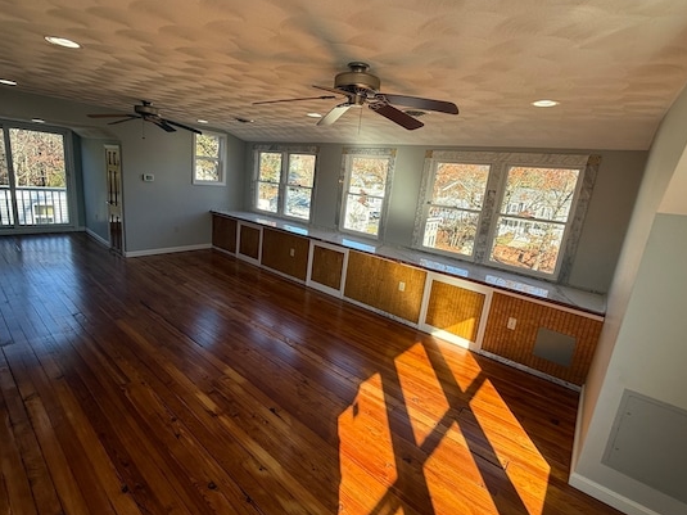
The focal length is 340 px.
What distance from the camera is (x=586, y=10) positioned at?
1.27 meters

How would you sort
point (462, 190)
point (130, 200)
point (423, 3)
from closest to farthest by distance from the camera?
1. point (423, 3)
2. point (462, 190)
3. point (130, 200)

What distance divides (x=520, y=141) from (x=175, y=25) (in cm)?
342

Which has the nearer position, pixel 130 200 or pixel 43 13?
pixel 43 13

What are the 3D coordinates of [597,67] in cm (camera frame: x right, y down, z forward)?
(134, -100, 178)

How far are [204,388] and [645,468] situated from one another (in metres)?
2.98

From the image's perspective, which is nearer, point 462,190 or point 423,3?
point 423,3

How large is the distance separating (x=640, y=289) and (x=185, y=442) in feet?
9.39

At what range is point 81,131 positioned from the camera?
6.46 m

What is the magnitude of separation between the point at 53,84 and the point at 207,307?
3033mm

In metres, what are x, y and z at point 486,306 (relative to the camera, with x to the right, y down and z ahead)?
(1.54, 0.52, 3.68)

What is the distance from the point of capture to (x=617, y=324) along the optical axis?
213 cm

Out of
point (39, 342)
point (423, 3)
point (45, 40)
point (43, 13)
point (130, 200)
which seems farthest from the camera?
point (130, 200)

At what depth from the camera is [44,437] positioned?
2.15 m

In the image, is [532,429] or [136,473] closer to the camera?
[136,473]

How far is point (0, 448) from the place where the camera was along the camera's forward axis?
204 cm

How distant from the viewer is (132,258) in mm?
5976

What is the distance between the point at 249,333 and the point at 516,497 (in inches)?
108

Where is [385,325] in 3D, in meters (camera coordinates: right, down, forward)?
(0.54, 0.86, 4.32)

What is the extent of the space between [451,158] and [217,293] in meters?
3.67

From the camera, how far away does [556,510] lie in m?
2.02

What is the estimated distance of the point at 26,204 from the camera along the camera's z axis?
23.4 feet

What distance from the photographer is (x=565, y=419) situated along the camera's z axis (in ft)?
9.38
